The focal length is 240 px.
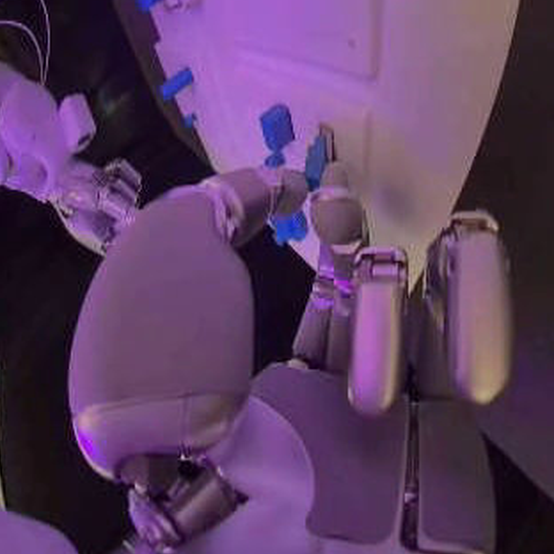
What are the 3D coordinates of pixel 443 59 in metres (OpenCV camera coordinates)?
(0.060, -0.059, 0.059)

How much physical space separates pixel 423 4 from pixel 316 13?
4.9cm

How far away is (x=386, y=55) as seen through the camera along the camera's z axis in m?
0.074

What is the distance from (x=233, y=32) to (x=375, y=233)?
154 millimetres

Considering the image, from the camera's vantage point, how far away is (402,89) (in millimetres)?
80

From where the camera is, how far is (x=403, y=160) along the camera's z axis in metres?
0.103

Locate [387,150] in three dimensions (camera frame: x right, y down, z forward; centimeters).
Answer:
(5.6, -4.9, 10.6)

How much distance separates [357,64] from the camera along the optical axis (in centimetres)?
8.5

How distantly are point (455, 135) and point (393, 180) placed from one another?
4.4 cm

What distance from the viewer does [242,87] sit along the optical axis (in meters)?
0.172

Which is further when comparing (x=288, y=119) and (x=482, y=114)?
(x=288, y=119)

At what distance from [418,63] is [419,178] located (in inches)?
1.86

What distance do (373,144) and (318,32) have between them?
53mm

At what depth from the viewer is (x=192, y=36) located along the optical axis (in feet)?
0.591

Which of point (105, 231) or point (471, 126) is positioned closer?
point (471, 126)

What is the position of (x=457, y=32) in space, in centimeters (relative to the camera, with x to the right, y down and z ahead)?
(6.0, -6.2, 4.9)

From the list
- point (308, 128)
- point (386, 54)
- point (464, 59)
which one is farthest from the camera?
point (308, 128)

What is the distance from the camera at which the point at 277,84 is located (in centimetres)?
13.6

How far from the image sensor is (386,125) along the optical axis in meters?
0.098

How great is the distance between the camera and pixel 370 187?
136 mm

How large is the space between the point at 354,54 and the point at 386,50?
15 mm

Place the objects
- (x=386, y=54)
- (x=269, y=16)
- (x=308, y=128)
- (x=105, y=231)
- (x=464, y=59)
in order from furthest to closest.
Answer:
(x=105, y=231) > (x=308, y=128) > (x=269, y=16) > (x=386, y=54) > (x=464, y=59)

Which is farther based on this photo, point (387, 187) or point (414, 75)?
point (387, 187)
